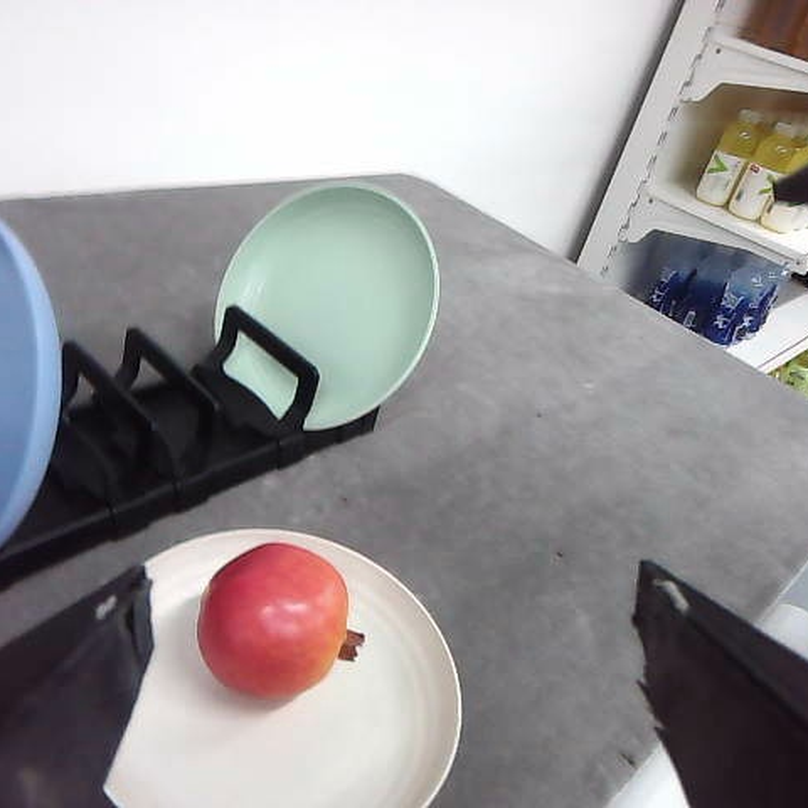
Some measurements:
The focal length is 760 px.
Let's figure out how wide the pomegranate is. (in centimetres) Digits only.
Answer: 8
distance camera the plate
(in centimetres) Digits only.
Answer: 42
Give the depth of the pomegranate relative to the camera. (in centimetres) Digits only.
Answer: 38
